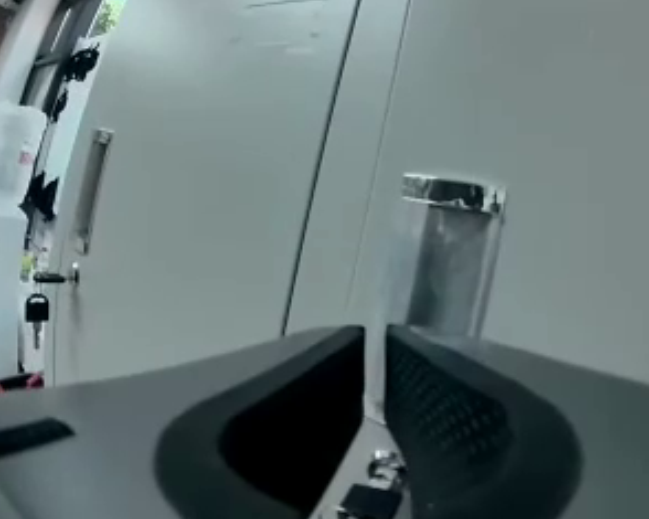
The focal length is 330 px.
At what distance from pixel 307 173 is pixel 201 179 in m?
0.074

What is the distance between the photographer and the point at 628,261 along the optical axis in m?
0.097

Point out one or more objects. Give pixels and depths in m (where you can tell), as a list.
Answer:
- handle [447, 257]: 0.130 m
- key [358, 504]

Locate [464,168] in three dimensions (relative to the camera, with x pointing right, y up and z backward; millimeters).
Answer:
(57, 35, -124)

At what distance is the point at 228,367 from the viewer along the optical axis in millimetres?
86

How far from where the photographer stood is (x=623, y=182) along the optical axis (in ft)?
0.310

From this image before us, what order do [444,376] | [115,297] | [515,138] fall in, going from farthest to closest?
1. [115,297]
2. [515,138]
3. [444,376]

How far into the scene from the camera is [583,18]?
91 mm

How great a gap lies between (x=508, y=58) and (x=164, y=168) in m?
0.214

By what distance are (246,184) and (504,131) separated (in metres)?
0.132

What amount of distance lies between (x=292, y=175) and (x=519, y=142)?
107 millimetres

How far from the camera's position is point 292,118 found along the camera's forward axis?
16.2 cm

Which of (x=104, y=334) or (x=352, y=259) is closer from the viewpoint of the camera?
(x=352, y=259)

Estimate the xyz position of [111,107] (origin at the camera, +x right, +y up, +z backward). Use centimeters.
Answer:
(-19.2, 12.1, -25.2)

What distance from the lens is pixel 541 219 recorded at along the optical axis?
111 millimetres

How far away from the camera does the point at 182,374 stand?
8.1 cm

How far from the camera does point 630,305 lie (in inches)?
3.83

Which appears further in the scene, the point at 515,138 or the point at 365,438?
the point at 365,438
